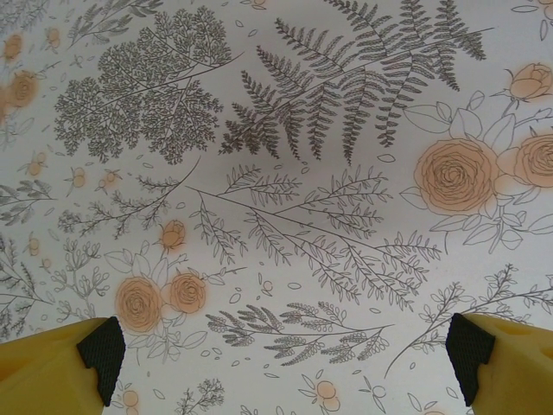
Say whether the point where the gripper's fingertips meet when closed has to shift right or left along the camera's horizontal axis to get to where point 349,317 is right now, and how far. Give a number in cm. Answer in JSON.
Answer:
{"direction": "right", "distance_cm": 3.8}

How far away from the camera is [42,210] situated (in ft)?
0.868

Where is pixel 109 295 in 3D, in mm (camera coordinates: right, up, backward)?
(-123, -63, -242)

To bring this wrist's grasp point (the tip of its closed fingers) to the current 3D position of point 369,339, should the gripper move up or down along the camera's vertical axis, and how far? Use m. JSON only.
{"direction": "down", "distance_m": 0.039}

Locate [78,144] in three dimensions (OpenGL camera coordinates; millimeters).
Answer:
(-154, 48, -256)

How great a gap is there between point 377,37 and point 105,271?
0.781ft

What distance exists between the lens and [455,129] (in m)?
0.177

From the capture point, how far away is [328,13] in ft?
0.654

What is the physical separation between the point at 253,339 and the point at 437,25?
208mm

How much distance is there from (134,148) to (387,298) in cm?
19.5

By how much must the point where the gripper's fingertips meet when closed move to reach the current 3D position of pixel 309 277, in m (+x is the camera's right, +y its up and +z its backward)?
(0.016, -0.006, -0.104)

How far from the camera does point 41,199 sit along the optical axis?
26.6cm

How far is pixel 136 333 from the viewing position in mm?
234

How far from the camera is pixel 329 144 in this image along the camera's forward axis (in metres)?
0.197

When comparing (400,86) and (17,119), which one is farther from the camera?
(17,119)

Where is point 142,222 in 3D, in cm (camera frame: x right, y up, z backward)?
(-9.6, -1.0, -23.5)

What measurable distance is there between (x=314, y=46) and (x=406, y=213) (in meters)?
0.113

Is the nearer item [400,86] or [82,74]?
[400,86]

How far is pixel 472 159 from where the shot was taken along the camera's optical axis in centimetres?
17.4

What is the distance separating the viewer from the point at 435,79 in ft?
0.591

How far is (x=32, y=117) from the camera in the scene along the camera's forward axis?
10.69 inches

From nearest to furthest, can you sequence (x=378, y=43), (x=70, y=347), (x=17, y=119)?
(x=70, y=347), (x=378, y=43), (x=17, y=119)

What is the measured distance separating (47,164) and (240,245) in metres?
0.178

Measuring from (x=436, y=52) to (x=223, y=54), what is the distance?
129 millimetres

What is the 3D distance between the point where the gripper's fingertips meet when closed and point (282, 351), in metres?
0.120

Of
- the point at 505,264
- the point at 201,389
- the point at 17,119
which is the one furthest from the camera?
the point at 17,119
